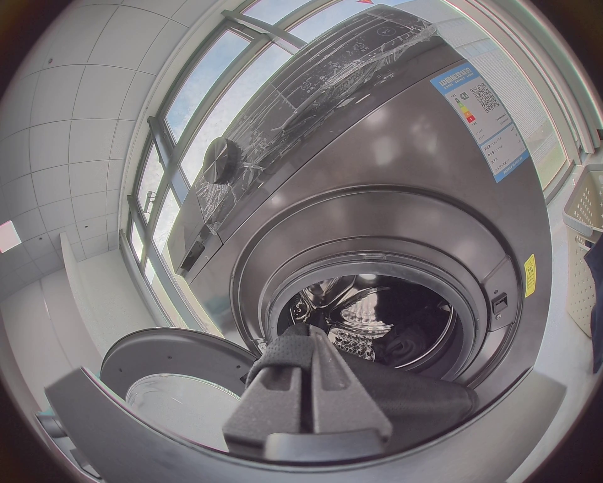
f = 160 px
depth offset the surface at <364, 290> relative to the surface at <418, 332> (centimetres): 18.2
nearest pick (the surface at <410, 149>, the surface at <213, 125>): surface at <410, 149>
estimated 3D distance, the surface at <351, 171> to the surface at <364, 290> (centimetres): 42.1
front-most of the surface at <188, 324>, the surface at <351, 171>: surface at <351, 171>
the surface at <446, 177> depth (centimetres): 10.4
